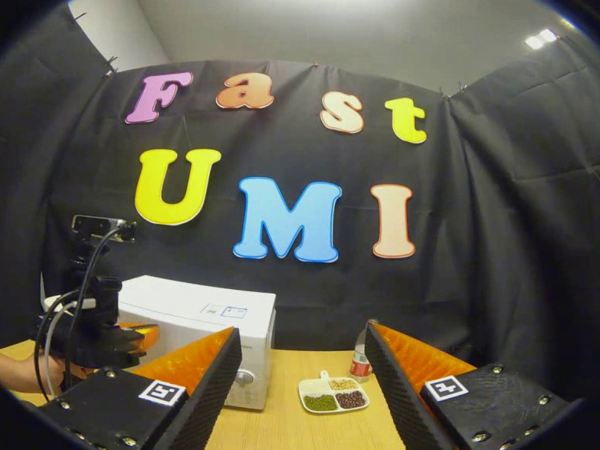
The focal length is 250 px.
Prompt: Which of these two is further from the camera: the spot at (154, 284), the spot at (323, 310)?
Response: The spot at (323, 310)

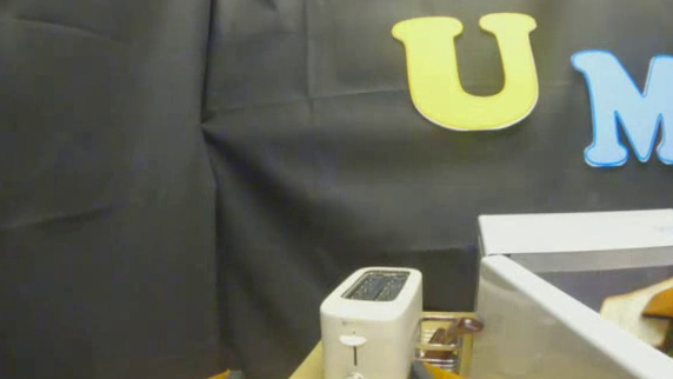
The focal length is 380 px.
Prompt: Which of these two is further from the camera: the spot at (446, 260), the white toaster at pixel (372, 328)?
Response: The spot at (446, 260)

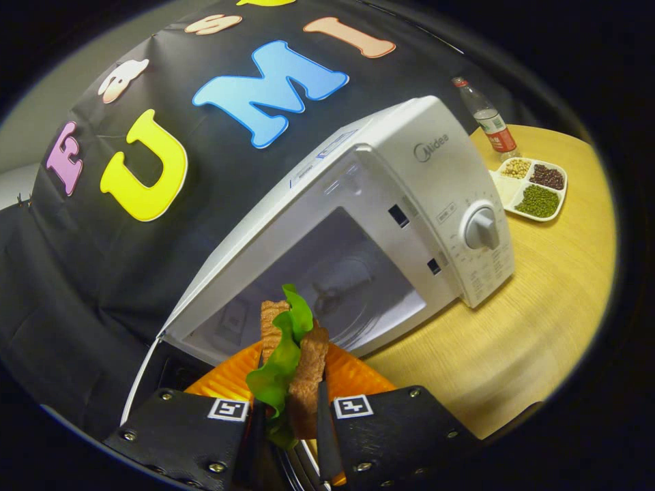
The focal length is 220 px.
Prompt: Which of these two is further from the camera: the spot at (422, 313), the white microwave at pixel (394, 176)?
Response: The spot at (422, 313)

